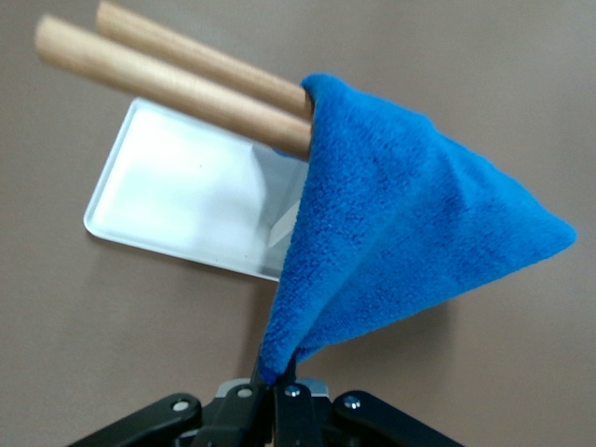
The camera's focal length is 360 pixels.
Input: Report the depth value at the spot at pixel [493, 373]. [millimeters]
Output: 292
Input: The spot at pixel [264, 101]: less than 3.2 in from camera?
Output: No
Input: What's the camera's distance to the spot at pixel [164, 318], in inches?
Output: 8.9
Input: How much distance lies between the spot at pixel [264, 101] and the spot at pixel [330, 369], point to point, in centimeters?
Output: 18.0
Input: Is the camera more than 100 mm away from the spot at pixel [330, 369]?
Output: Yes
